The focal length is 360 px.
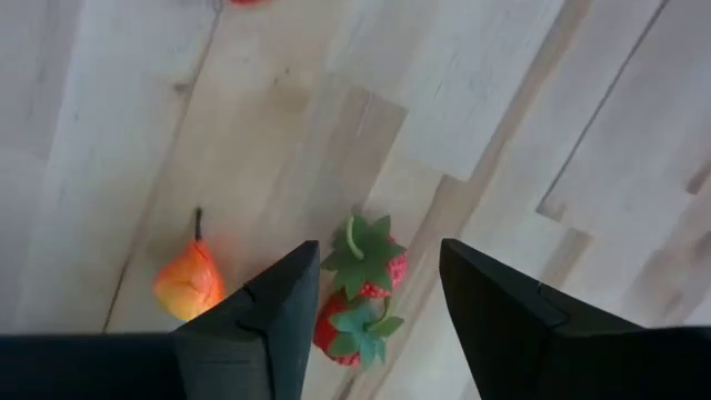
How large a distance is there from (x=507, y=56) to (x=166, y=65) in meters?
0.147

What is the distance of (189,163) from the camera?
0.159m

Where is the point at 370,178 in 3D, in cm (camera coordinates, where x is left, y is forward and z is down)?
(-0.8, 17.4, -1.0)

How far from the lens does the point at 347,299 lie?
175 mm

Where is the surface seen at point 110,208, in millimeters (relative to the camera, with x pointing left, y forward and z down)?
(109, 161, 4)

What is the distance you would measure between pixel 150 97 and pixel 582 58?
0.636 feet

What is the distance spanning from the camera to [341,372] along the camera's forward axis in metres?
0.213

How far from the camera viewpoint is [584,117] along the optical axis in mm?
179

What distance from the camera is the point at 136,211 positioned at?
16.3 centimetres

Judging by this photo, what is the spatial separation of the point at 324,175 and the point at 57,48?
4.53 inches

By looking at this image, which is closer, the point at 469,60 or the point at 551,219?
the point at 469,60

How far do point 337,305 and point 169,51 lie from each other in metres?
0.134

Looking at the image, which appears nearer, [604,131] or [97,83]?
[97,83]

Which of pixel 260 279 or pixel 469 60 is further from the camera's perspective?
pixel 469 60

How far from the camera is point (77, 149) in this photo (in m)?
0.151

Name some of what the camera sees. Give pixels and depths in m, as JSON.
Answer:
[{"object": "strawberries", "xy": [361, 288], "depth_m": 0.166}]

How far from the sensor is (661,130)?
0.616 feet

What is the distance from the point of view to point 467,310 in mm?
91
